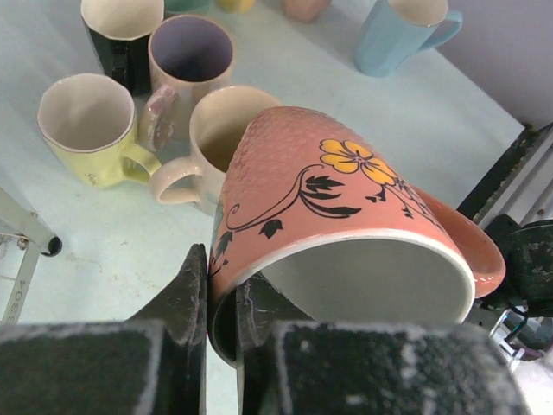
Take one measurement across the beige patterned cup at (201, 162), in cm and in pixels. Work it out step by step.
Real size ~ 13.1 cm
Edge pixels: (177, 203), (248, 86)
Size in the image = sqrt((248 - 177)**2 + (203 - 86)**2) = 137 px
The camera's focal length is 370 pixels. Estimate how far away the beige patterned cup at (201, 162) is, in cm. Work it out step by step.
Depth = focal length * real size / size in the image = 370 * 13.1 / 137 = 35.4 cm
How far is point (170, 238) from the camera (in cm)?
41.8
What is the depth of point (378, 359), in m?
0.032
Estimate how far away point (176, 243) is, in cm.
41.7
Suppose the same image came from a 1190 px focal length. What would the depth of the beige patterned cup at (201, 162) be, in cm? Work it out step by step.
Depth = focal length * real size / size in the image = 1190 * 13.1 / 137 = 113.8 cm
